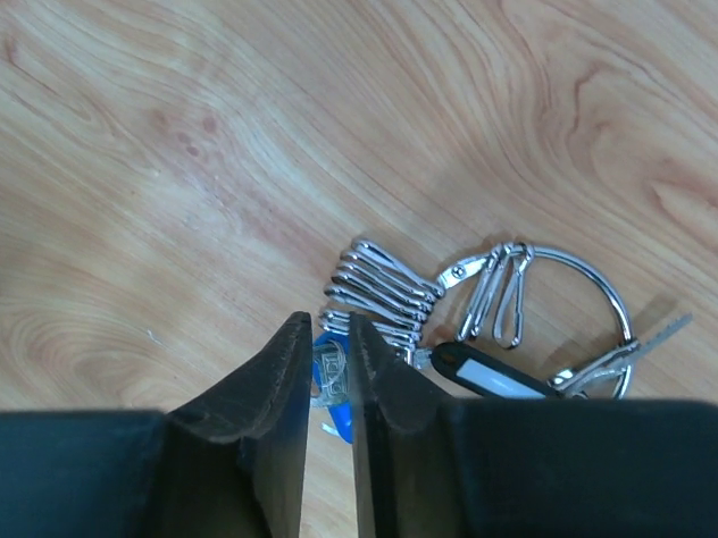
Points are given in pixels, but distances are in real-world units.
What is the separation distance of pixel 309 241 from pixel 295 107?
0.157 ft

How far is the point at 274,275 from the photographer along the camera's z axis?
0.183 meters

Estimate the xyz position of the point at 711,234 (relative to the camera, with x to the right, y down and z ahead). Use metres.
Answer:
(0.124, -0.012, 0.177)

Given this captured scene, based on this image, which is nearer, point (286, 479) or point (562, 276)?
point (286, 479)

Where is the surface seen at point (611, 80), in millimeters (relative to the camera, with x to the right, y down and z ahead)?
(85, -64, 168)

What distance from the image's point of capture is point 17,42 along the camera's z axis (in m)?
0.168

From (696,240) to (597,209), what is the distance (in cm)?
3.7

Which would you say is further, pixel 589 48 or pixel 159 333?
pixel 159 333

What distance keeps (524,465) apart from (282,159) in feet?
0.513

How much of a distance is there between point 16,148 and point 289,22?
11.3 cm

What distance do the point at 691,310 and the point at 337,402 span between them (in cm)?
13.4

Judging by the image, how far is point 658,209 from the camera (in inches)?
6.91

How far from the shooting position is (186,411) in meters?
0.076

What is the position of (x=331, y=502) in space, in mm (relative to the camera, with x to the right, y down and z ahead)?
(-12, 96, 200)

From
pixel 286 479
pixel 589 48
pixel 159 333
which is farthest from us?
pixel 159 333

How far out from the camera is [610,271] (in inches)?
7.09

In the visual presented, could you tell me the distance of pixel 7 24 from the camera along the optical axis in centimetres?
16.6

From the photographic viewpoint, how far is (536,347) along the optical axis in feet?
0.611

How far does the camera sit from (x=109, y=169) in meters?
0.176

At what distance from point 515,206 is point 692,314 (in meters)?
0.077

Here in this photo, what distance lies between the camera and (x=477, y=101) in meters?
0.170

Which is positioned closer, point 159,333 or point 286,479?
point 286,479

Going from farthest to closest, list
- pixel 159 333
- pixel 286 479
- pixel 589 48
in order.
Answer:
pixel 159 333 → pixel 589 48 → pixel 286 479
